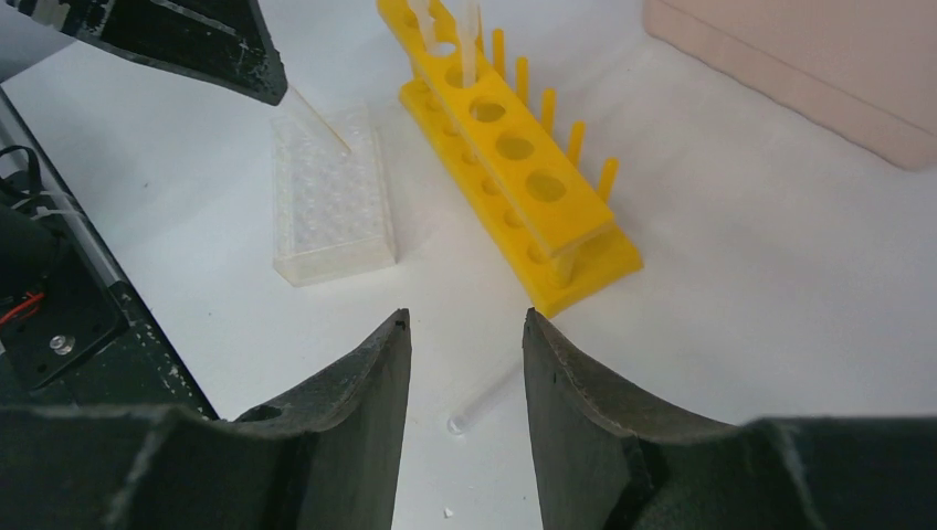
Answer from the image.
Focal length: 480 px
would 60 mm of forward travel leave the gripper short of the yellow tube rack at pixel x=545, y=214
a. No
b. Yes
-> b
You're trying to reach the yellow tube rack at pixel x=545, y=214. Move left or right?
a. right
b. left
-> a
